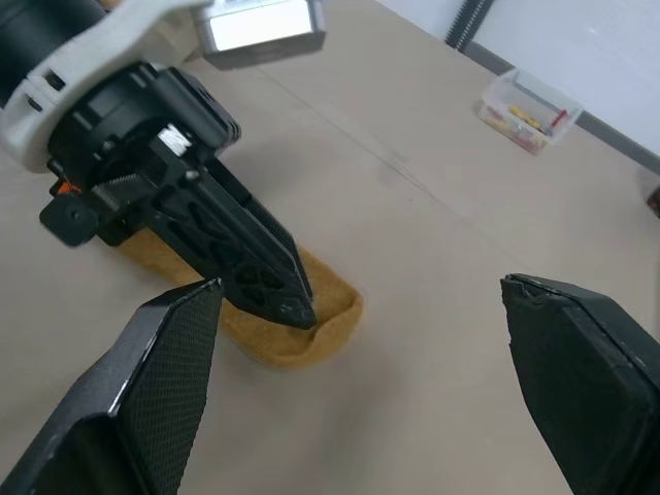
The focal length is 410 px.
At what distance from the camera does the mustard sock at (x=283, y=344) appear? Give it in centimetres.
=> 19.2 cm.
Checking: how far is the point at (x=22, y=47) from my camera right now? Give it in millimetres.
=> 113 mm.
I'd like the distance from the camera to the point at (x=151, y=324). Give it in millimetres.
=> 70 mm.
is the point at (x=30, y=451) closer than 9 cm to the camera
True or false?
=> True.
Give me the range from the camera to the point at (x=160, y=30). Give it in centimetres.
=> 12.1 cm.
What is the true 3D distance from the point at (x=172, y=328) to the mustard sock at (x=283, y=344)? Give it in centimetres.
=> 12.5 cm.
